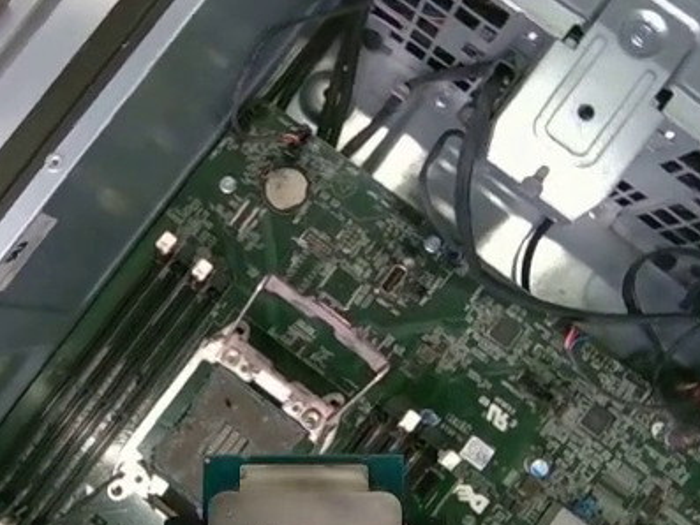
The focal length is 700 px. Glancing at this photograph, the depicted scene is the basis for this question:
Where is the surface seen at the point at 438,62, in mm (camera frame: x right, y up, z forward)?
(41, 95, 343)

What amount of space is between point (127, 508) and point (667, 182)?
277 mm

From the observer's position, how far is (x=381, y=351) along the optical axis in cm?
33.1

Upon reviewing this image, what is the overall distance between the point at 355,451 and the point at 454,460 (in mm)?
44

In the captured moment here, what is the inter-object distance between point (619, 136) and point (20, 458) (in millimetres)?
287

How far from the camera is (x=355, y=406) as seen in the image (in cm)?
32.7

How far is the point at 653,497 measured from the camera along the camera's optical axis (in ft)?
1.11

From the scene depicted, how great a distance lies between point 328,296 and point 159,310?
0.08m

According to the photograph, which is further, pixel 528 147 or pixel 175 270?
pixel 175 270

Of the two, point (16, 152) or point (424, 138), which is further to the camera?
point (424, 138)

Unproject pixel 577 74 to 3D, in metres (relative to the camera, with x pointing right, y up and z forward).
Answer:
(0.082, 0.068, 0.266)

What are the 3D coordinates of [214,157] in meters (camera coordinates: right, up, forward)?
(-0.065, 0.050, 0.332)

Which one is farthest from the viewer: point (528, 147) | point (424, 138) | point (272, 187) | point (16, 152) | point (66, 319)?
point (424, 138)

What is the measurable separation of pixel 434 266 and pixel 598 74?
0.11m

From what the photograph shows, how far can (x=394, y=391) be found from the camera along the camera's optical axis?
330 mm

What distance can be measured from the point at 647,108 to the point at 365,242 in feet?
0.42

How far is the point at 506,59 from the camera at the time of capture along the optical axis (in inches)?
11.82

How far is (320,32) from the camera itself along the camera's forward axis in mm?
358

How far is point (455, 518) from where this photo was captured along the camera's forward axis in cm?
32.8

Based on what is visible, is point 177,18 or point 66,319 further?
point 66,319

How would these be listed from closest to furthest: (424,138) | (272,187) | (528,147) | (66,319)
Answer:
(528,147) → (66,319) → (272,187) → (424,138)

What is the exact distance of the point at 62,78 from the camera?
17.9 centimetres

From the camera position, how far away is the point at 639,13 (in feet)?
0.89
